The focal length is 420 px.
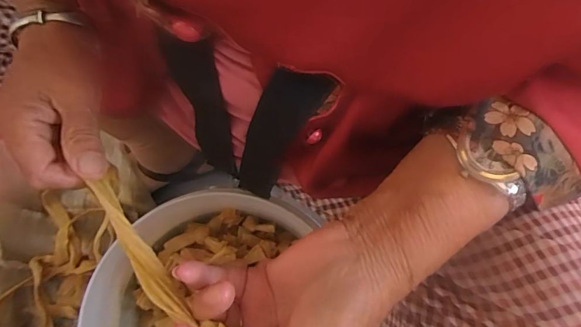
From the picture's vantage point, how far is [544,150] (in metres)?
0.20

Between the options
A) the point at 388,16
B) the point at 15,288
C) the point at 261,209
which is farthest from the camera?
the point at 15,288

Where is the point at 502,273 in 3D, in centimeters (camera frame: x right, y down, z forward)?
(12.4, 6.4, 23.5)

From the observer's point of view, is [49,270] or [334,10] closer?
[334,10]

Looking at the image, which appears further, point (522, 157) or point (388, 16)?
point (522, 157)

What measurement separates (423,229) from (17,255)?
0.58 m

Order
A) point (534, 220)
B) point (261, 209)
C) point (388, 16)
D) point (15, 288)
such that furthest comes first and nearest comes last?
point (15, 288), point (261, 209), point (534, 220), point (388, 16)

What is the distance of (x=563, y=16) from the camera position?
0.445 ft

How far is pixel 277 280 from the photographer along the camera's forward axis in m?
0.23

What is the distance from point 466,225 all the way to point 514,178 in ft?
0.11

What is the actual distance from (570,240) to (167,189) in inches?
20.79

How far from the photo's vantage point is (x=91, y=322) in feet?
1.30

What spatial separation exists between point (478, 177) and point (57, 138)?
0.25 meters

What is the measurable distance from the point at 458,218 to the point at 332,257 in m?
0.07

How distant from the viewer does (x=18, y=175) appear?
64.2cm

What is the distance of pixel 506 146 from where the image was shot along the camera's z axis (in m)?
0.20

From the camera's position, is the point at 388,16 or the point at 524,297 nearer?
the point at 388,16

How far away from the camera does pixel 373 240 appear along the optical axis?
8.36 inches

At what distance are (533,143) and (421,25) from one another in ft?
0.30

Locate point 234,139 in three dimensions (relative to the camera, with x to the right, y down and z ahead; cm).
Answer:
(-4.2, -1.7, 31.7)

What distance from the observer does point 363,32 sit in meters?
0.17

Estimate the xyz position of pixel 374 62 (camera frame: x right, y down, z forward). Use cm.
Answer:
(3.7, -4.4, 18.6)

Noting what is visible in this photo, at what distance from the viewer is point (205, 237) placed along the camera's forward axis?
479 mm
